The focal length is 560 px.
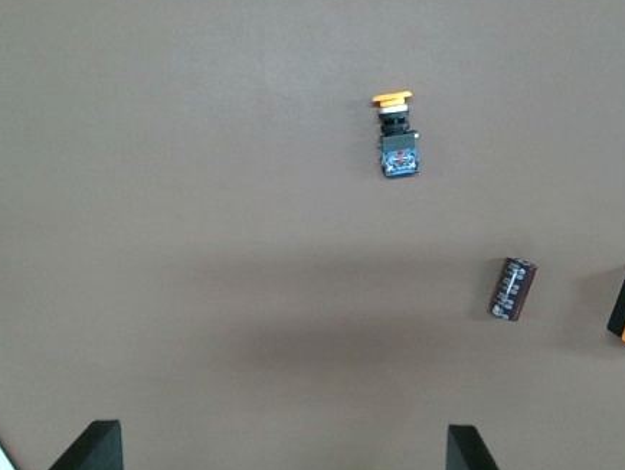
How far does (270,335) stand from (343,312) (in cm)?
8.3

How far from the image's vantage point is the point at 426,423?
615 millimetres

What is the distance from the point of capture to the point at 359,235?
0.583 meters

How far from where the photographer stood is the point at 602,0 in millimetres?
538

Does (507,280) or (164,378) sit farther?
(164,378)

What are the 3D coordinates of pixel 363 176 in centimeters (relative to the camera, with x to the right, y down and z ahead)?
(5.3, -6.0, 57.3)

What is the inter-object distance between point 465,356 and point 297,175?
267 mm

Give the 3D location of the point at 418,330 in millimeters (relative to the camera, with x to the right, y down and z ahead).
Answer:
(114, 103, 598)

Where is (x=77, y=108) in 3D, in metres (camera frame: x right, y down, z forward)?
(-0.239, -0.128, 0.569)

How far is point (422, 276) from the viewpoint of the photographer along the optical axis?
1.930 ft

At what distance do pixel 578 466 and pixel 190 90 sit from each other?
1.933 feet

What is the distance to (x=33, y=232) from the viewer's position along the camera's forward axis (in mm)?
591

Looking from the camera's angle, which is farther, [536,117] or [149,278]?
[149,278]

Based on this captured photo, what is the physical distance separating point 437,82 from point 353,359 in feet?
0.993

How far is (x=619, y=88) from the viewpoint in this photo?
1.810 ft

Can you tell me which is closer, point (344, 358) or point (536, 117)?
point (536, 117)

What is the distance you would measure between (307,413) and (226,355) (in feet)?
0.361

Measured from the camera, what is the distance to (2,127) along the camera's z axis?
57.4cm

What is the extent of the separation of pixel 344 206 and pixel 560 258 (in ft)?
0.772

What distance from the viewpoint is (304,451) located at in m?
0.624

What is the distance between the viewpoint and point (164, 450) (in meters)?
0.627
